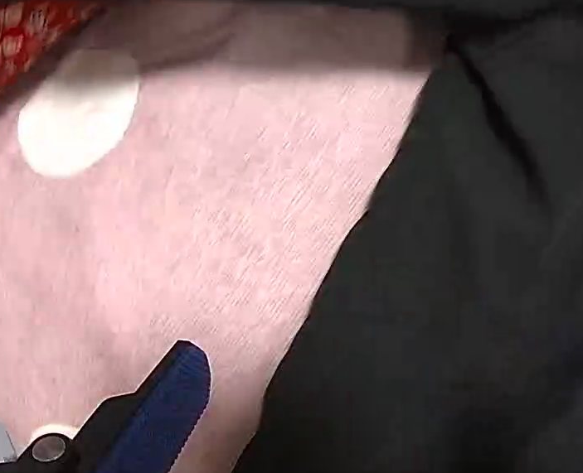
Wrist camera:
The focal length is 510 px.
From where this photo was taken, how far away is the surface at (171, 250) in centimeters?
~21.1 cm
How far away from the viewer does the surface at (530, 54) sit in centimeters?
~17.6 cm
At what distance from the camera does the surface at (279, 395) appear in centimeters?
~18.6 cm
